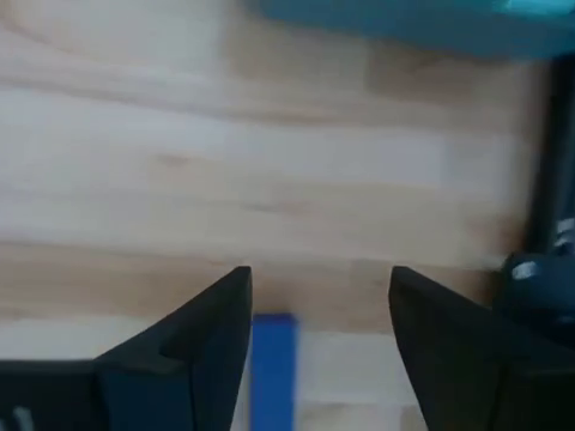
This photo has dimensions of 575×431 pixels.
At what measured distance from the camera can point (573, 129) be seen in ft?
0.696

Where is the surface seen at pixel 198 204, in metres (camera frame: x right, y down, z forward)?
(-0.047, -0.006, 0.205)

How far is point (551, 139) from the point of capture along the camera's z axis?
0.219m

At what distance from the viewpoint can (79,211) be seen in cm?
19.8

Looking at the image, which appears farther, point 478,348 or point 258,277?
point 258,277

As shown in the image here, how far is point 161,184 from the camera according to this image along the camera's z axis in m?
0.202

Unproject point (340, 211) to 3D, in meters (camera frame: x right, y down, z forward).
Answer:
(0.029, -0.002, 0.216)

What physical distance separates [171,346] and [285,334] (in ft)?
0.489

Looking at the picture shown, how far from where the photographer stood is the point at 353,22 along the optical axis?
17.4 centimetres

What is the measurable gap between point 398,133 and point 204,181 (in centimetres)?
10.9

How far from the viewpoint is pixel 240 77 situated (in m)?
0.200

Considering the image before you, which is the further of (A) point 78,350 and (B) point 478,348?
(A) point 78,350

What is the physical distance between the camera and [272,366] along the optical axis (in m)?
0.204

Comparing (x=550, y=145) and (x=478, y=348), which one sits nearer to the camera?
(x=478, y=348)

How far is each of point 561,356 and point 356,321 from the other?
0.168 metres

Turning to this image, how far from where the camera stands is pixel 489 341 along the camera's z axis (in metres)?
0.065

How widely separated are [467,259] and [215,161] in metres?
0.156
